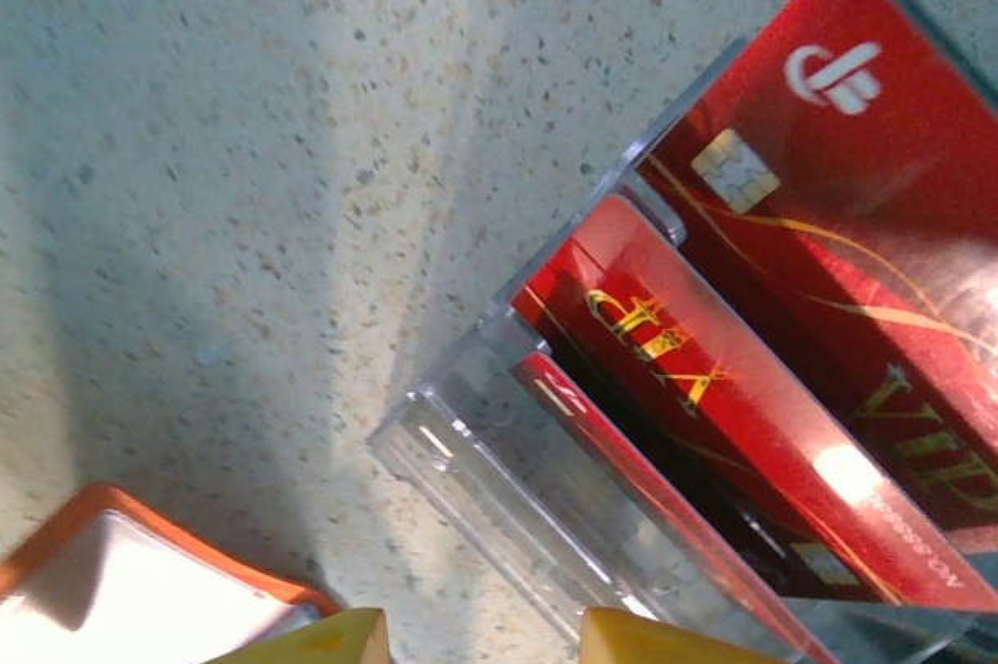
[request] Sliding the card holder near (683, 354) straight sideways out of the frame, which way is the longer trip, right or left?
[reply] Left.
[request] In a left-to-right scan of the image, is the card holder near (683, 354) met before or after the midpoint?
[reply] After.
